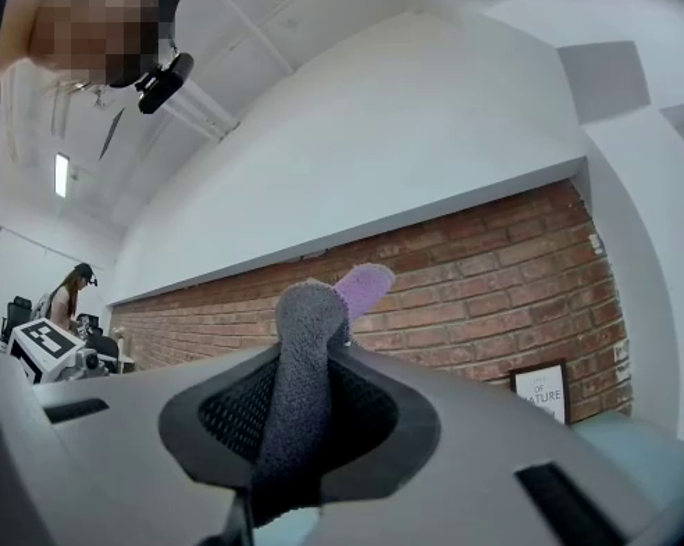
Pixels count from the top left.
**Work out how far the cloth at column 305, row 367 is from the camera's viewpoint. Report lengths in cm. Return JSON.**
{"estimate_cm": 9.0}

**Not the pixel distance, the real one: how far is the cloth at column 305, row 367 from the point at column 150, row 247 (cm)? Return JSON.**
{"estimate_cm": 252.4}

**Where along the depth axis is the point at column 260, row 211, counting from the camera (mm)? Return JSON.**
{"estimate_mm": 894}

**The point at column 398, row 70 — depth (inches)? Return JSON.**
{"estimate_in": 29.3}

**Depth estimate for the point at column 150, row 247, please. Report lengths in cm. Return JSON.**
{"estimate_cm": 164.2}

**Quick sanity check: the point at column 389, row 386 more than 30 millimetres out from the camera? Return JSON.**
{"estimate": true}

